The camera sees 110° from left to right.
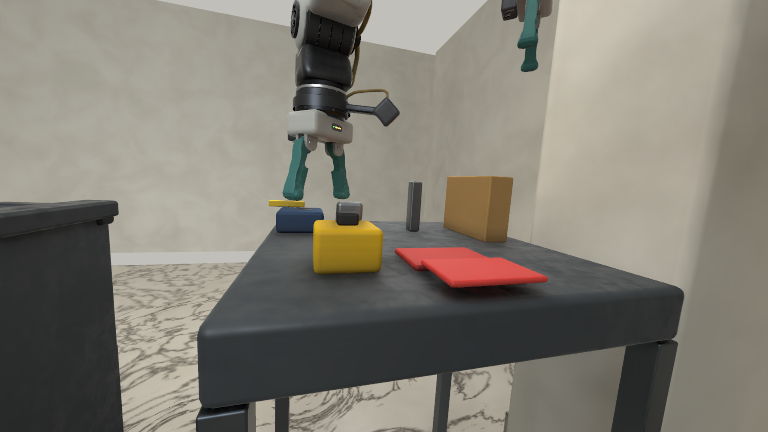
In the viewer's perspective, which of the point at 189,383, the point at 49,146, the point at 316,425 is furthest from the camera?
the point at 49,146

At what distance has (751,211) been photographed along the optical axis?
47.1cm

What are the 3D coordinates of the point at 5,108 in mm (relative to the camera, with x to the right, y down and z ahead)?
(-3683, -1046, 2621)

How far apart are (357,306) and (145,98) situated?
3.901 metres

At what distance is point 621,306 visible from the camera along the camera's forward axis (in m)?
0.342

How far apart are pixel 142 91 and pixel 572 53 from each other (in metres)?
3.886

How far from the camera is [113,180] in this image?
291.9 centimetres

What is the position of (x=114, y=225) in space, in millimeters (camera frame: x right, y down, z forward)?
(-2977, 105, 2975)

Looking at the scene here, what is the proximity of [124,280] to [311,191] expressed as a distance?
76.43 inches

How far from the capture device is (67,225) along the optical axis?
0.565 meters

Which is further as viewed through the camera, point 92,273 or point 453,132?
point 453,132

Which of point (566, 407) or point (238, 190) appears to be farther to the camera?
point (238, 190)

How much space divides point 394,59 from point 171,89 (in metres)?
2.619

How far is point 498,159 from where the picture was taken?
2.350m

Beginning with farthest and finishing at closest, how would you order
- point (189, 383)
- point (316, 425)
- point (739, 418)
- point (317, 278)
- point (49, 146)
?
point (49, 146) > point (189, 383) > point (316, 425) > point (739, 418) > point (317, 278)

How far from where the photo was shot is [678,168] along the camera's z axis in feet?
1.524

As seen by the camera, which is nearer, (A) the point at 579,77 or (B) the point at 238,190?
(A) the point at 579,77

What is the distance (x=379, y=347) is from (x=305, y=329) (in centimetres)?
7.3

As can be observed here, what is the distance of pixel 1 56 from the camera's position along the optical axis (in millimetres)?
2566

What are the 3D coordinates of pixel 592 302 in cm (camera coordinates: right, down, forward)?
(25.4, 10.5, 32.8)

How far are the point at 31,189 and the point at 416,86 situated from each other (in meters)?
4.401

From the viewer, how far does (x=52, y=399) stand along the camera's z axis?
0.540 meters

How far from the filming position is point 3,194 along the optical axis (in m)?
2.700
